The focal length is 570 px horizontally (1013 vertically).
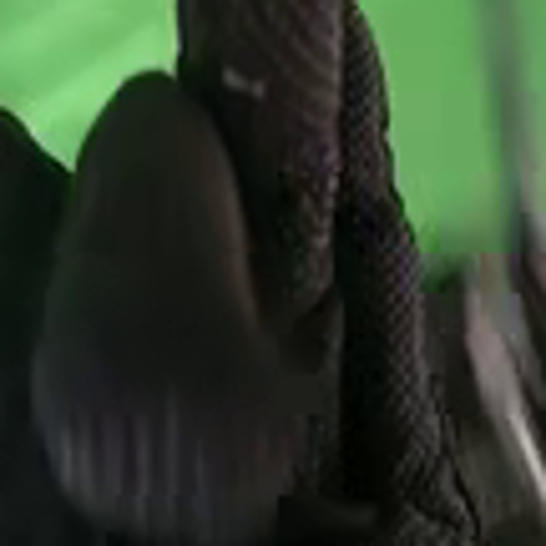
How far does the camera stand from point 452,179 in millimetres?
1453

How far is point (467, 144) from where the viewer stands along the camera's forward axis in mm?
1450

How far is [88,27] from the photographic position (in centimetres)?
120.1

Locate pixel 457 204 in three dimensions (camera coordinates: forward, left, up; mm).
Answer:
(1476, -450, 100)

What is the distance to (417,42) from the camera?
1340 mm

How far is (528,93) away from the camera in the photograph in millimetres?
1512

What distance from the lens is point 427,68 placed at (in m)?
1.362

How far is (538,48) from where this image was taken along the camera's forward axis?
1478 mm

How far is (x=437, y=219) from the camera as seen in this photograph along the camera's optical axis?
57.48 inches

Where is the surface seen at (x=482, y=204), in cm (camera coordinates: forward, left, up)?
(151.0, -52.2, 10.2)

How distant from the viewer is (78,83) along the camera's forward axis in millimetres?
1227
